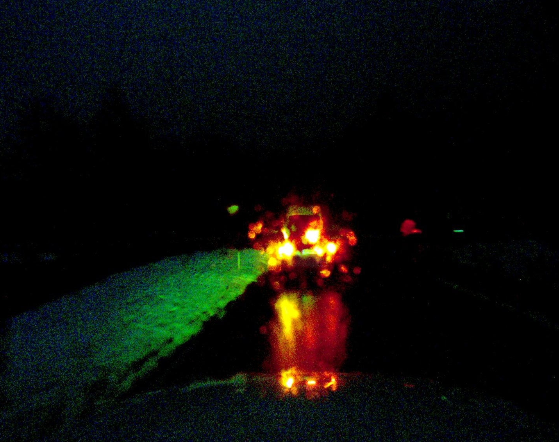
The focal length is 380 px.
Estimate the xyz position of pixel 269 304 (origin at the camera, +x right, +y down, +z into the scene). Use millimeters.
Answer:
(-194, 1657, 7688)

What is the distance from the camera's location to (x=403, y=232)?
30.2 meters

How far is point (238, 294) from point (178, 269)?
13.9 feet

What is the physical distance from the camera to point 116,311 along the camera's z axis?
6196 millimetres

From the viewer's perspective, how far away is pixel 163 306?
22.2ft

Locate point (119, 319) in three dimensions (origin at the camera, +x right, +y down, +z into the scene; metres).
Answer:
(-2.36, 1.44, 5.76)

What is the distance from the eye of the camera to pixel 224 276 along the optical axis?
10826mm

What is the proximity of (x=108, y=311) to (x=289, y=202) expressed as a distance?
1356 centimetres

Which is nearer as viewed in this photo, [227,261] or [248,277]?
[248,277]

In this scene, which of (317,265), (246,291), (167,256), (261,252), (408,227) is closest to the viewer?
(246,291)

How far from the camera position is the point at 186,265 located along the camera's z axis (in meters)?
13.5

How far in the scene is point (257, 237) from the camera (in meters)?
23.8

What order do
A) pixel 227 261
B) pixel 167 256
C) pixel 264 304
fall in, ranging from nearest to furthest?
pixel 264 304
pixel 227 261
pixel 167 256

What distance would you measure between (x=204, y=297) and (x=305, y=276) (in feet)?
13.6

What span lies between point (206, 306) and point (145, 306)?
3.39 feet

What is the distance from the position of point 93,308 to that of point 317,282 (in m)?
5.98

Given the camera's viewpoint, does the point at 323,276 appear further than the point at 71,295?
Yes

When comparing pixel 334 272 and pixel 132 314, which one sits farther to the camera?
pixel 334 272

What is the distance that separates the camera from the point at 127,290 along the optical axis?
828 cm

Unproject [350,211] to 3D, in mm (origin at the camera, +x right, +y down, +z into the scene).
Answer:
(11741, -1505, 62199)

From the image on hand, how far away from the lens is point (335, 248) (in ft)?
36.3

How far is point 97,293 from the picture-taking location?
7.97 m

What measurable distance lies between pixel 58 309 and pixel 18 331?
129 centimetres
